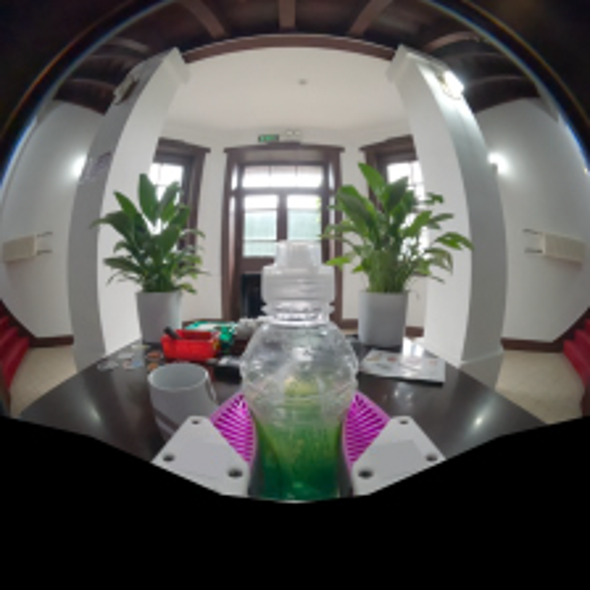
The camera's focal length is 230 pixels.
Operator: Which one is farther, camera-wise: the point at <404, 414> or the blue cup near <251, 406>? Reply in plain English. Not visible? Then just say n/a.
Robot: n/a
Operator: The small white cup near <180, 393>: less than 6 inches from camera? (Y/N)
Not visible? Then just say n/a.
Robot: N.
